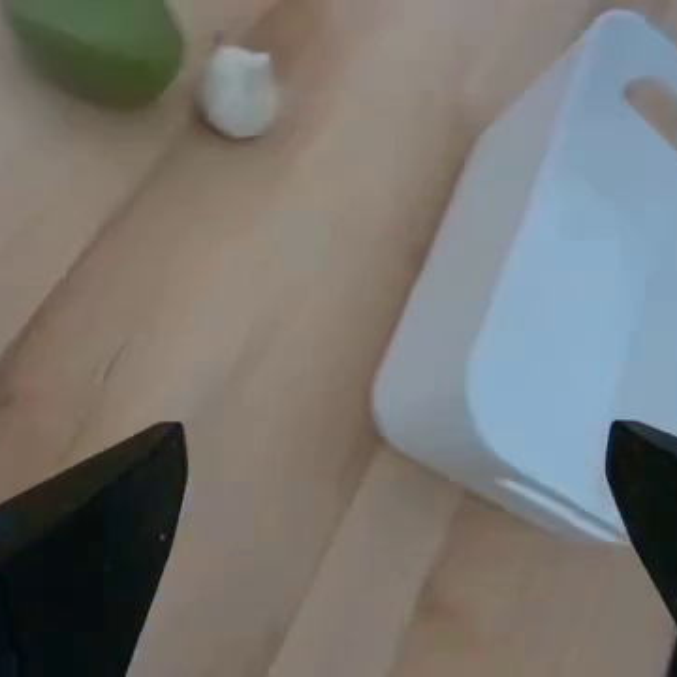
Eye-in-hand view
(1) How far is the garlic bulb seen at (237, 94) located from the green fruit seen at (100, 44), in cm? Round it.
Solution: roughly 5 cm
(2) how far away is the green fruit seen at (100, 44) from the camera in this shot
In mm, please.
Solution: roughly 199 mm
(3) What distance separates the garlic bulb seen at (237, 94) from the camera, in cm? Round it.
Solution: roughly 24 cm
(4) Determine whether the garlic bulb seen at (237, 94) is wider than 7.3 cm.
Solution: no
